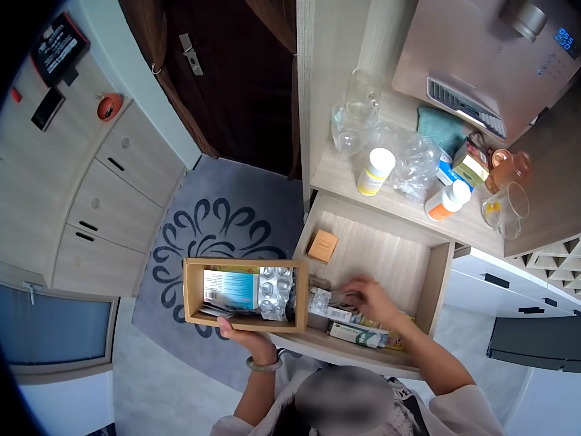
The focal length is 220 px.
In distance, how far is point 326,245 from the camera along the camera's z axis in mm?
482

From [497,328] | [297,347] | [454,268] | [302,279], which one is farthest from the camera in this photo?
[497,328]

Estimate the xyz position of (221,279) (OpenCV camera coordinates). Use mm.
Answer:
(-127, 110, 384)

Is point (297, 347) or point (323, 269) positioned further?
point (323, 269)

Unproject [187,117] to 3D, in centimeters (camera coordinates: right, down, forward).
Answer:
(-69.3, -65.1, 125.0)

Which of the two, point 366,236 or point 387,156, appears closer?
point 387,156

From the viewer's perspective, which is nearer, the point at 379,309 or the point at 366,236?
the point at 379,309

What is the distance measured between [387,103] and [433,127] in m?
0.138

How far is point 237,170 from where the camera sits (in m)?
1.586

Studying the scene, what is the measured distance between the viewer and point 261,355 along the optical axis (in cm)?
32.5

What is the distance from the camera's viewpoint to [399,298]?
0.482 m

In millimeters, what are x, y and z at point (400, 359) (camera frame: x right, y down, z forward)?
(222, 298, 356)

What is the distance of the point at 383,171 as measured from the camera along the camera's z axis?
336mm

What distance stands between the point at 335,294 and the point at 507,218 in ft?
1.619

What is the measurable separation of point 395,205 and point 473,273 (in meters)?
0.336

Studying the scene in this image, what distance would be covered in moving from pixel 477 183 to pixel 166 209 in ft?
6.116

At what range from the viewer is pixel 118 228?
1.166m

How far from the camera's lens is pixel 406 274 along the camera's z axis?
498 millimetres

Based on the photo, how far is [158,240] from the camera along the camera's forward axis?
4.978 feet

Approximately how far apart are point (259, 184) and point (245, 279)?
1209mm

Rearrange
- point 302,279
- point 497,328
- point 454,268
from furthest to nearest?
point 497,328, point 454,268, point 302,279

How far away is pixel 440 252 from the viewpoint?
452mm

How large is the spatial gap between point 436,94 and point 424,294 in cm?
46.0
